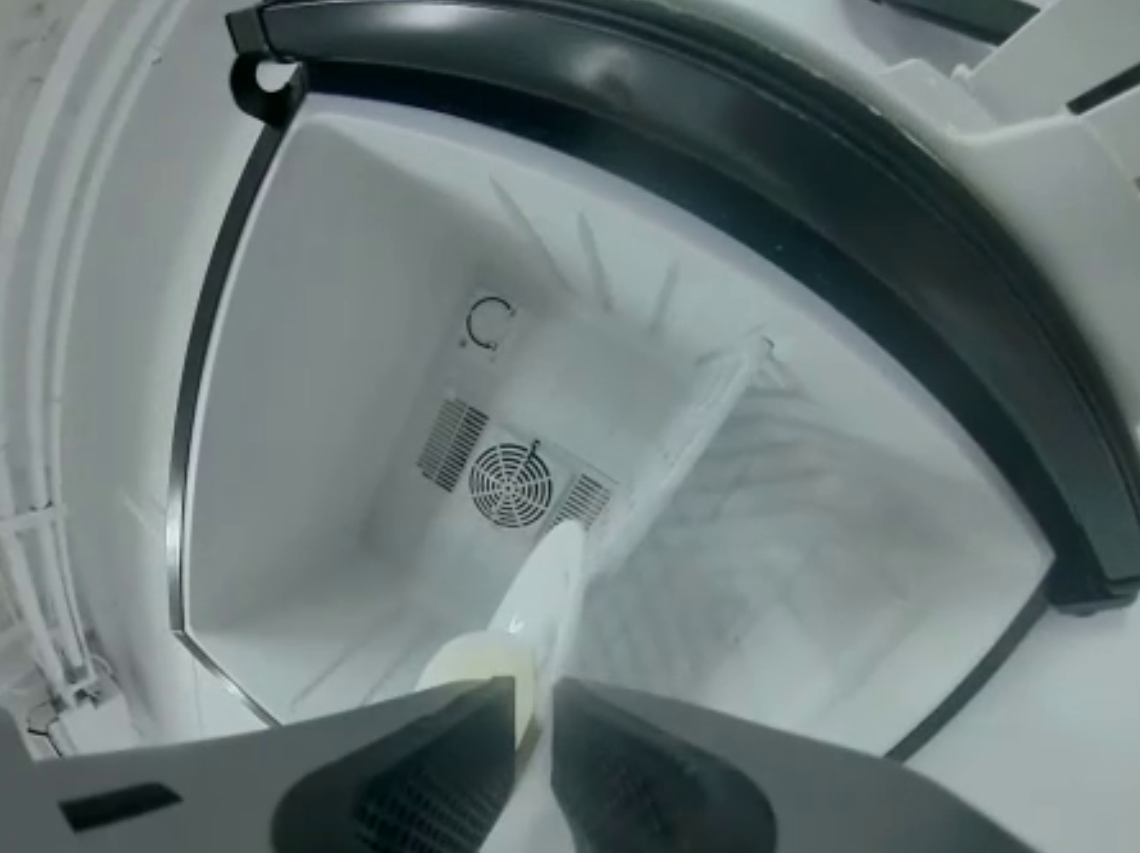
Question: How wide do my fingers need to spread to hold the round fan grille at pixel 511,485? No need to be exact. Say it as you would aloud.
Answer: Seventy-eight millimetres

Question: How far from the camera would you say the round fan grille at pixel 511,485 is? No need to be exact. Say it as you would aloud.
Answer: Three hundred fifty-four millimetres

